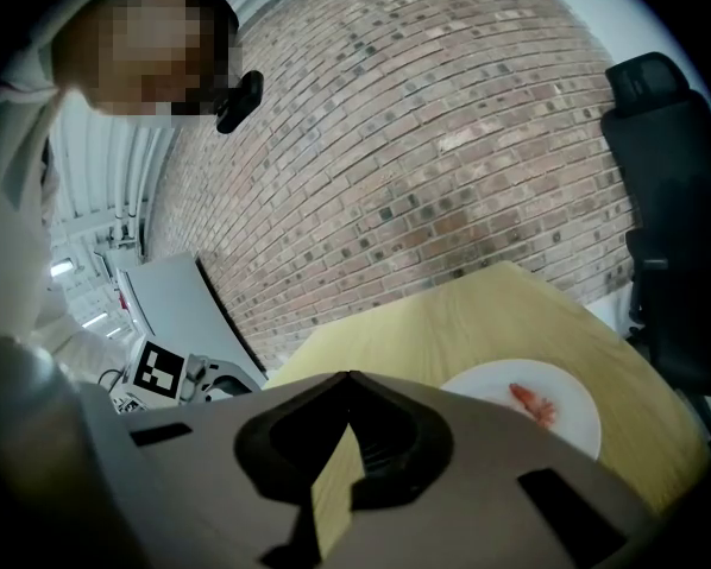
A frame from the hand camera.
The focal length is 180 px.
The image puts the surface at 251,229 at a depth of 83 centimetres.
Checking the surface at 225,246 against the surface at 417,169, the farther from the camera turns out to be the surface at 225,246.
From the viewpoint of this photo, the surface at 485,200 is 47 centimetres away.
